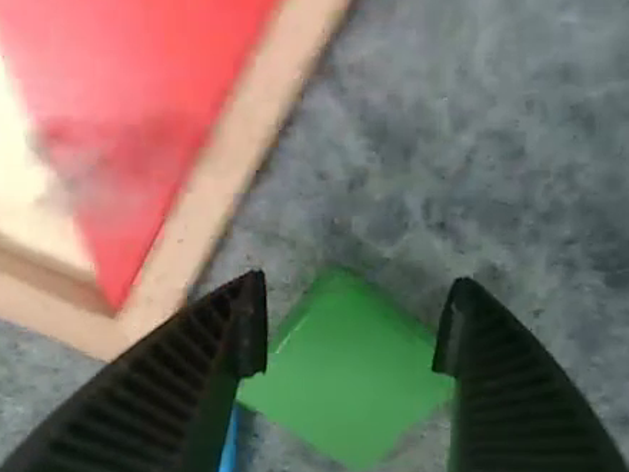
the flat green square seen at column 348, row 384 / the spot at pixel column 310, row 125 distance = 5.5 centimetres
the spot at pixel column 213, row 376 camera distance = 10.1 centimetres
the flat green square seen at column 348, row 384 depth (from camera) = 13.9 centimetres
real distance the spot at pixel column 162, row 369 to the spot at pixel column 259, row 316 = 2.3 centimetres
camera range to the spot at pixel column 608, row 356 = 14.8 centimetres
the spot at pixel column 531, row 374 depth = 10.0 centimetres
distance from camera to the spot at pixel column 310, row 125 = 12.6 centimetres
